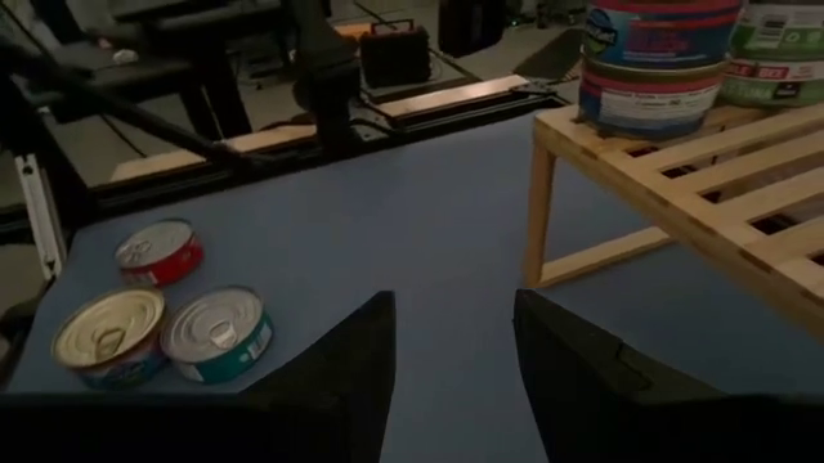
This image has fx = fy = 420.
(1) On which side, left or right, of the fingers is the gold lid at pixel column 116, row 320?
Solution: left
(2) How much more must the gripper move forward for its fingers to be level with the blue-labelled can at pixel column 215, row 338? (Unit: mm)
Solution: 196 mm
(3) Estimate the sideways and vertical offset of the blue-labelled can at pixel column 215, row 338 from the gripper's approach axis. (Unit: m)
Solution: left: 0.176 m / down: 0.147 m
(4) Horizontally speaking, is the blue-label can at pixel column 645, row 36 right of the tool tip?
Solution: yes
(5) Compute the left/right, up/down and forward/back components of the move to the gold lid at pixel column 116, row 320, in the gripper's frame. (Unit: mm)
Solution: left: 268 mm / down: 140 mm / forward: 212 mm
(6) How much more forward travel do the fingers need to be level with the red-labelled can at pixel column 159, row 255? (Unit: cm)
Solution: 30.8 cm
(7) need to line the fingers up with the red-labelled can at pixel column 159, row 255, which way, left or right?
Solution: left
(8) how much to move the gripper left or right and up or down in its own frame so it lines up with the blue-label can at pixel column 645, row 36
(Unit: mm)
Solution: right: 113 mm / up: 77 mm
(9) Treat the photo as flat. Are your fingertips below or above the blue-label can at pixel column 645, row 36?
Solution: below
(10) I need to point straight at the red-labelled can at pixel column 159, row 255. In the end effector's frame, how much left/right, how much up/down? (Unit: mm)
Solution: left: 283 mm / down: 120 mm
